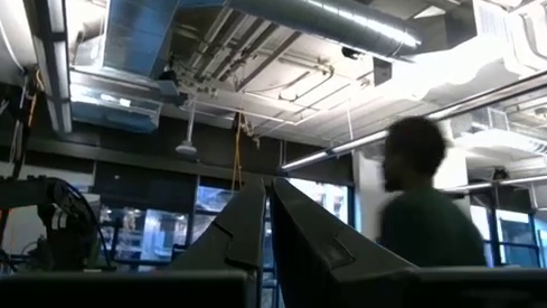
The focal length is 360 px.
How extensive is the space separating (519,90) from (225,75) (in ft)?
8.501

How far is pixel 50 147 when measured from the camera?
4484 mm

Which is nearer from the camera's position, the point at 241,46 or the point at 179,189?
the point at 241,46

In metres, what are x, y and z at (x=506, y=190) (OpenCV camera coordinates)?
(3.315, 0.522, 5.544)

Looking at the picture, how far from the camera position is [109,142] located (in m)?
4.747

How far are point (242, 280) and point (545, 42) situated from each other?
3465 millimetres

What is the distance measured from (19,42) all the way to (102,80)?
34.67 inches

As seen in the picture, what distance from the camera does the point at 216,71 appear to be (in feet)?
12.543

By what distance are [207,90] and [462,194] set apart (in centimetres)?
377.2

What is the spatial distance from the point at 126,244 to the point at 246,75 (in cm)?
262.2

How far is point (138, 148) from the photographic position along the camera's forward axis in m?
4.860

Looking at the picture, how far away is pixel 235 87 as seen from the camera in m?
4.062

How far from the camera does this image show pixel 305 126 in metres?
4.977

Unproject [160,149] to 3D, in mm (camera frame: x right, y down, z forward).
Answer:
(-1573, -62, 4961)

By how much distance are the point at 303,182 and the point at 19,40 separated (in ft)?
12.858

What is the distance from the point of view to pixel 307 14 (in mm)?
2314

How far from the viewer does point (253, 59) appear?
363.6 centimetres

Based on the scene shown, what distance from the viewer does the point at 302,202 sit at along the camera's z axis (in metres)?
0.088

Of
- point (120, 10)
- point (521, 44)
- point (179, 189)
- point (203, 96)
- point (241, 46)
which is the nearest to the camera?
point (120, 10)

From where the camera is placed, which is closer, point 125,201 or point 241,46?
point 241,46

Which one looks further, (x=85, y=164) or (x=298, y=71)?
(x=85, y=164)

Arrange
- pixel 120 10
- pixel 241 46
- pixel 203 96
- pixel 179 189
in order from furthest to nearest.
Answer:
pixel 179 189 > pixel 203 96 > pixel 241 46 > pixel 120 10

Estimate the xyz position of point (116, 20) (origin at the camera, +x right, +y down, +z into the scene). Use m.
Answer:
(-1.115, -0.947, 2.464)
